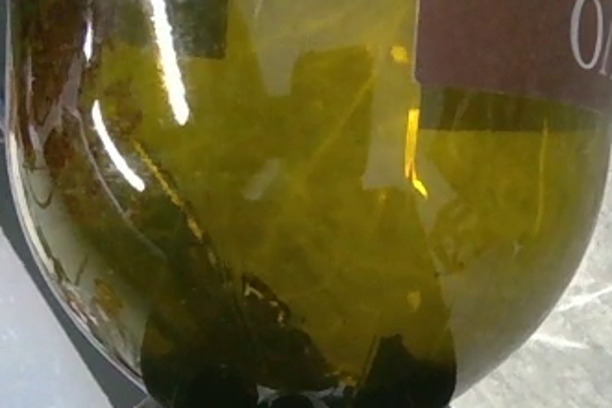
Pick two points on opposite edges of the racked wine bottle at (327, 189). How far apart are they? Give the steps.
True size ≈ 6.4 cm
Edges: (15, 189), (601, 189)
Size in pixels = 601 - 15 = 586 px
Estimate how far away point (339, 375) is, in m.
0.08
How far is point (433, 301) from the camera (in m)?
0.08
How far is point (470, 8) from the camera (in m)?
0.07
